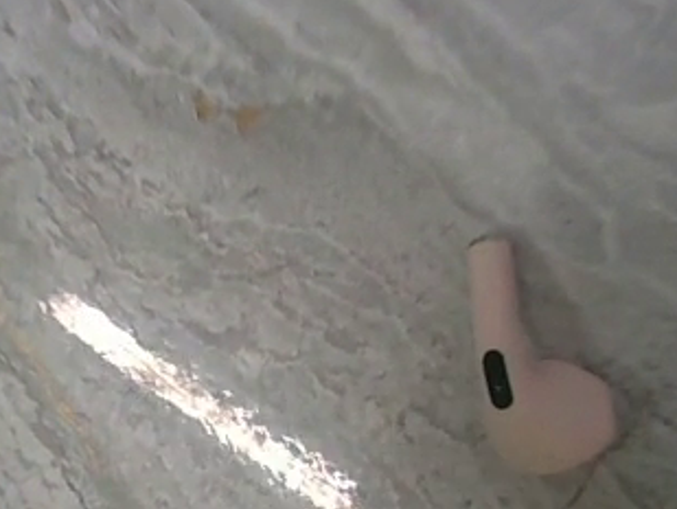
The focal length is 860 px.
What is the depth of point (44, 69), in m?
0.15
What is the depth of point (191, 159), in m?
0.14
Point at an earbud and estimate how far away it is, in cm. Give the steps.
Pixel: (548, 415)
Edge pixels: (472, 300), (581, 461)
Apparent size = √((581 − 472)² + (461 − 300)²) = 194 px
True size ≈ 2.6 cm
Distance from the camera = focal length × true size ÷ apparent size = 860 × 2.6 ÷ 194 = 11.5 cm
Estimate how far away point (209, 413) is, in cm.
14.4
